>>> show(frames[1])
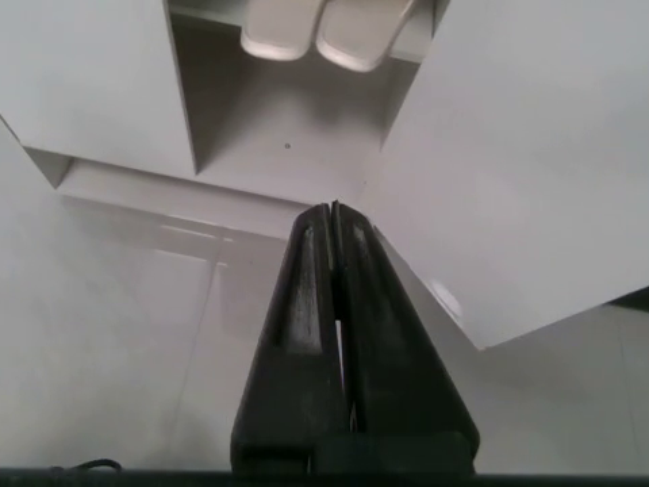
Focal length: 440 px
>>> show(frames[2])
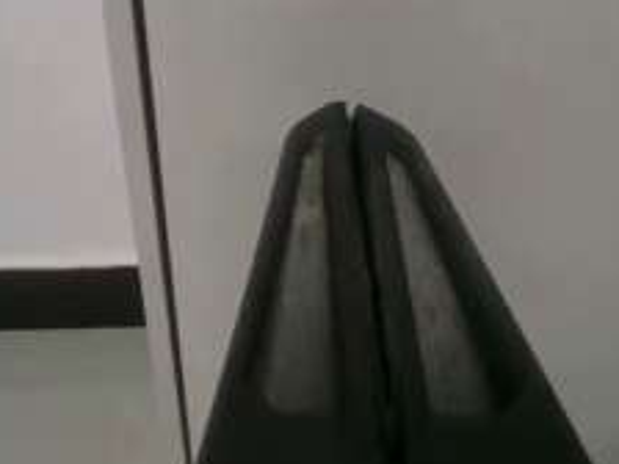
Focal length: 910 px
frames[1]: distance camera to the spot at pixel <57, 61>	0.505 meters.
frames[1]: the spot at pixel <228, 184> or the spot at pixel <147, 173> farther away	The spot at pixel <147, 173>.
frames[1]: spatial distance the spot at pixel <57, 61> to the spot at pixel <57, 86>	0.045 meters.
